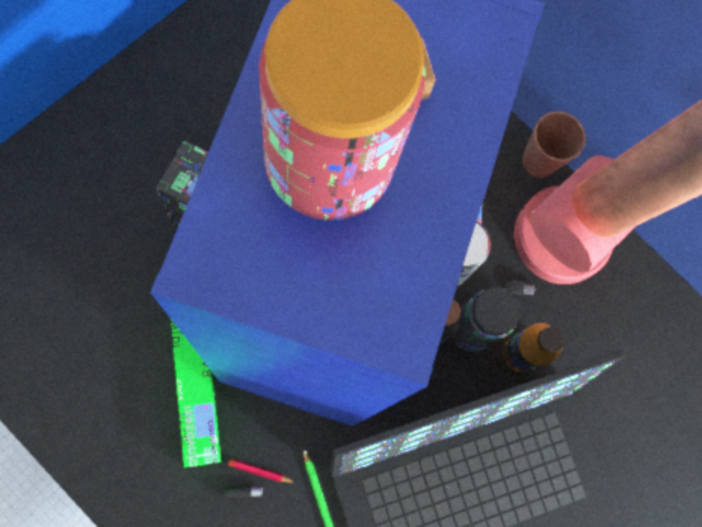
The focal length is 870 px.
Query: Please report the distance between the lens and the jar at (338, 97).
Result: 0.407 meters
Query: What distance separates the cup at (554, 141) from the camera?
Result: 1.188 meters
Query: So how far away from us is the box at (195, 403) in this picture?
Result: 1.067 meters
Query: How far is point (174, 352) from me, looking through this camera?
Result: 1.079 meters
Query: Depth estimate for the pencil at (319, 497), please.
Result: 1.082 meters
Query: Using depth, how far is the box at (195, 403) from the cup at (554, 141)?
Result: 0.588 meters
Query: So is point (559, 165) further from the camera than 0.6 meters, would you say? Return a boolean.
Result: true
